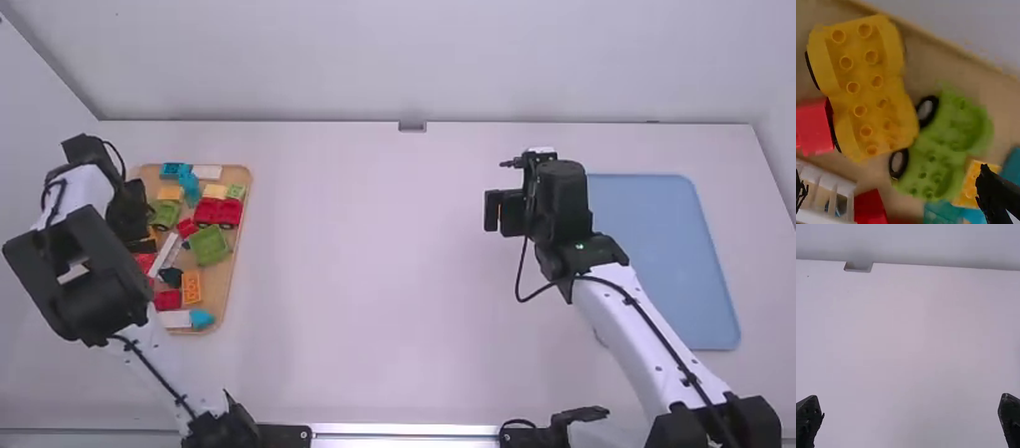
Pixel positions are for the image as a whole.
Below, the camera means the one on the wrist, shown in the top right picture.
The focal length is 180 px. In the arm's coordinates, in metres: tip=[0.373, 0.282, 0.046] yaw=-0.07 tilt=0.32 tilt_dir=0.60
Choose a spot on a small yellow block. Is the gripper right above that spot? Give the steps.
Small yellow block: pixel (970, 184)
Going straight down, the gripper lands at: (874, 148)
Gap right in the image ~ 0.094 m
Gap up in the image ~ -0.054 m
Image right, in the arm's axes = (cos(yaw), sin(yaw)) = (cos(-0.07), sin(-0.07)) = (0.998, -0.070)
Image up, in the arm's axes = (-sin(yaw), cos(yaw)) = (0.070, 0.998)
Move = gap right * image right + gap up * image up = 0.094 * (0.998, -0.070) + (-0.054) * (0.070, 0.998) = (0.090, -0.060) m
Target = tip + move = (0.373, 0.282) + (0.090, -0.060) = (0.463, 0.222) m
Distance to move = sqrt(0.090**2 + (-0.060)**2) = 0.108 m
Lined up (within 0.02 m)? 0.108 >= 0.02, so no
